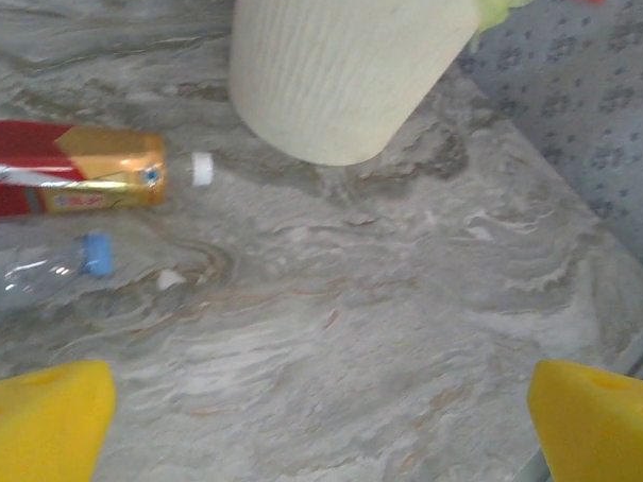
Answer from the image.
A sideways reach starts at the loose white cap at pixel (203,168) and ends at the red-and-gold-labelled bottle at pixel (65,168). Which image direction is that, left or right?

Left.

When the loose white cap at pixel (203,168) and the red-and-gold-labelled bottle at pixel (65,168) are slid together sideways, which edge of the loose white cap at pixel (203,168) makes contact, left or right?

Left.

